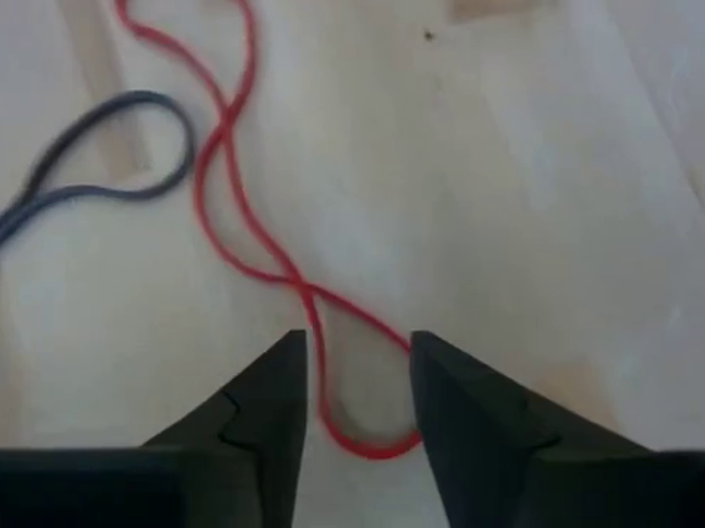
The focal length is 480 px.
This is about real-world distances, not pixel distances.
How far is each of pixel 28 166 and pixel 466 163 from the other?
0.11m

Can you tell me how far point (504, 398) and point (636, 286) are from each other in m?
0.07

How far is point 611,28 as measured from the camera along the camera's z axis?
5.33 inches

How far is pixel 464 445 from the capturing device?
7.8 centimetres

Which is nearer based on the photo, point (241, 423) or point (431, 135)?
point (241, 423)

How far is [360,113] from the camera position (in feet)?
0.41

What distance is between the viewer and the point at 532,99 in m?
0.13

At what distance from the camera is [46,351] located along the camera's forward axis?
0.11 m

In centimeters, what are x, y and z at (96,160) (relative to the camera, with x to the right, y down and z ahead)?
(-6.6, -2.7, 11.7)

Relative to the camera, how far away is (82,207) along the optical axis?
115mm

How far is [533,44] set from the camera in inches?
5.22

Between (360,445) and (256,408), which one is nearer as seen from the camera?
(256,408)

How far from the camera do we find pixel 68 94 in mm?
119

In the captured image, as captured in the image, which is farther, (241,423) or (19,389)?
(19,389)

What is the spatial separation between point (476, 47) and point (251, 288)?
0.09 m

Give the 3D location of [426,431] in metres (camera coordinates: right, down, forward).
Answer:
(0.014, 0.033, 0.094)

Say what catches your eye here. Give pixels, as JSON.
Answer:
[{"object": "dark band", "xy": [28, 197]}, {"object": "red rubber band", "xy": [232, 220]}]

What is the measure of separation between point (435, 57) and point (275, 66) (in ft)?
0.14
